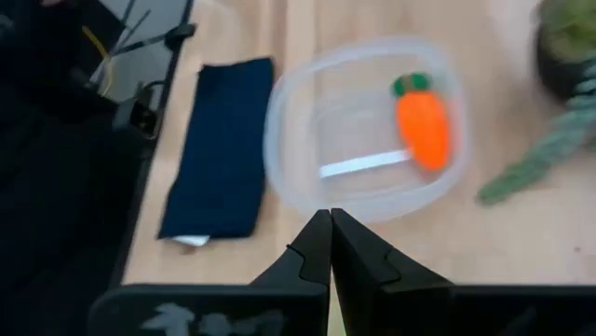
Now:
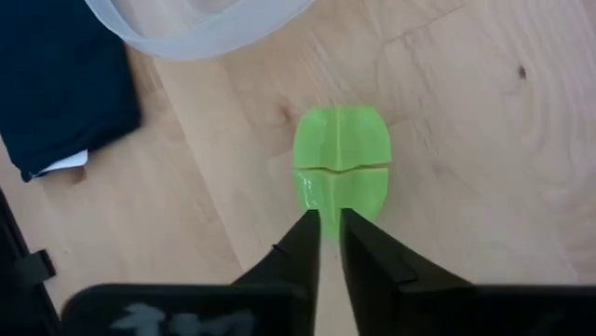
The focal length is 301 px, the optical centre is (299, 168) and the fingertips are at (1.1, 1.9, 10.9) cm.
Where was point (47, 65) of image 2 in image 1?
[216, 177]
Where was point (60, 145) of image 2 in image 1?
[196, 227]
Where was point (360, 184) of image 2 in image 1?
out of view
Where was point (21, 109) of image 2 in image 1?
[187, 195]
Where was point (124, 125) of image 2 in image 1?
[239, 231]
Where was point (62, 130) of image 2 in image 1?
[202, 218]
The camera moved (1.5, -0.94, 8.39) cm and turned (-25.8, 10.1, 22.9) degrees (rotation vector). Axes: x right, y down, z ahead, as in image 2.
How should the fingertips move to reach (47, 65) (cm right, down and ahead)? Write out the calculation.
Same point in image 1: (216, 177)
Lens distortion: small
With the camera's turn undone = (216, 177) rotated by (25.8, -10.1, -22.9) degrees = (130, 83)
Shift in x = 130 - 47 = 83 px
Pixels from centre = 130 - 299 = -169 px
Depth = (focal length · move right - pixels from centre · move ahead) / shift = (301 · 1.5 - (-169) · 8.39) / 83 = (451.5 - (-1417.91)) / 83 = 1869.41 / 83 = 22.5 cm
Right of the camera ≈ -19.2 cm
Down from the camera ≈ -7.8 cm
From the fingertips = (right, down, depth) - fingertips = (-19.2, -7.8, 22.5) - (1.1, 1.9, 10.9) = (-20.3, -9.7, 11.6) cm
Between the fingers? no
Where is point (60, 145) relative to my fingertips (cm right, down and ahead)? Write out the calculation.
Same point in image 1: (196, 227)
Lens distortion: small
With the camera's turn undone = (196, 227) rotated by (25.8, -10.1, -22.9) degrees = (141, 141)
Shift in x = 141 - 60 = 81 px
Pixels from centre = 141 - 299 = -158 px
Depth = (focal length · move right - pixels from centre · move ahead) / shift = (301 · 1.5 - (-158) · 8.39) / 81 = (451.5 - (-1325.62)) / 81 = 1777.12 / 81 = 21.9 cm
Right of the camera ≈ -17.7 cm
Down from the camera ≈ -1.7 cm
From the fingertips = (right, down, depth) - fingertips = (-17.7, -1.7, 21.9) - (1.1, 1.9, 10.9) = (-18.8, -3.6, 11.0) cm
Between the fingers? no
